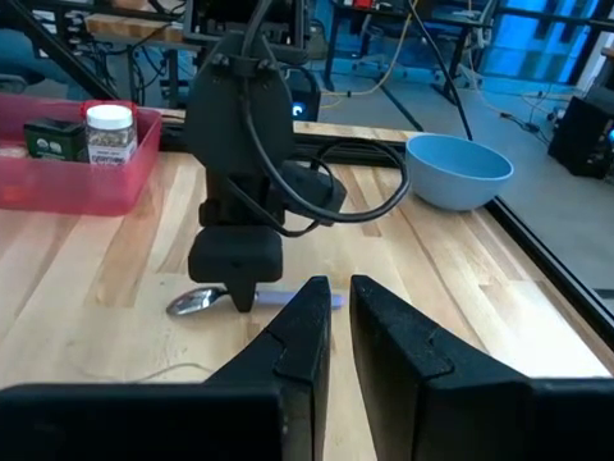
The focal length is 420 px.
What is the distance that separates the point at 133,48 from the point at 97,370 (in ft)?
4.979

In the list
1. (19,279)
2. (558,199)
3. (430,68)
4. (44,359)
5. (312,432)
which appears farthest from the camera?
(430,68)

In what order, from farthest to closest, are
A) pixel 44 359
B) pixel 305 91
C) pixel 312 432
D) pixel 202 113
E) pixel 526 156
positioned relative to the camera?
pixel 526 156 > pixel 305 91 > pixel 44 359 > pixel 202 113 > pixel 312 432

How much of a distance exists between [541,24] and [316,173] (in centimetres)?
524.5

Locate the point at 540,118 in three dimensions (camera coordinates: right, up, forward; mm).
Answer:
(2246, 1077, 3989)

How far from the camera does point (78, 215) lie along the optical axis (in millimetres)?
467

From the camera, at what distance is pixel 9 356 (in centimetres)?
30.8

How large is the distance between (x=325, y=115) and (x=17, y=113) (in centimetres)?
292.1

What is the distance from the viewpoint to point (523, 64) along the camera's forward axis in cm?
464.4

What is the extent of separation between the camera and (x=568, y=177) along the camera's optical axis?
10.144 feet

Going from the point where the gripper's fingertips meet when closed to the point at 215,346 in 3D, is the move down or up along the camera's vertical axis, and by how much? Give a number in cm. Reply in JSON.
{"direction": "down", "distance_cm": 7.6}

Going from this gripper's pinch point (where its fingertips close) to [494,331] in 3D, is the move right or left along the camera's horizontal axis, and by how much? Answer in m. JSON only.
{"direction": "right", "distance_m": 0.169}

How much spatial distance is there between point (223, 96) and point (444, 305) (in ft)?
1.018

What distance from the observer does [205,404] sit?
36 mm

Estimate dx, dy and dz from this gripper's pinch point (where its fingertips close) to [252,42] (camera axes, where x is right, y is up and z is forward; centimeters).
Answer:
(-3.9, 11.7, 10.9)

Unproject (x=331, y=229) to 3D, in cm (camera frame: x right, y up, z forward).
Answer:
(3.0, 0.1, 51.0)

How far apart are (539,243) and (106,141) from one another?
1.715 feet

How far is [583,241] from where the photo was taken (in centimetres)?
232.3

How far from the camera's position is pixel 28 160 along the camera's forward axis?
42.7 centimetres

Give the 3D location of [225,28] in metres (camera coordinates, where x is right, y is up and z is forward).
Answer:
(-0.053, 0.131, 0.270)

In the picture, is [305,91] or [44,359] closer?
[44,359]

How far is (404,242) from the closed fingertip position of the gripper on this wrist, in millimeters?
414

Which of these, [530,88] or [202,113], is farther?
[530,88]

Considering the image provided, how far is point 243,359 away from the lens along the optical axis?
0.066 meters

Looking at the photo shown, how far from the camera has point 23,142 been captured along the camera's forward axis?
0.564 meters

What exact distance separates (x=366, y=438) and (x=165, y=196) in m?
0.372

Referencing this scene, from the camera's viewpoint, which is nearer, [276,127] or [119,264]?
[276,127]
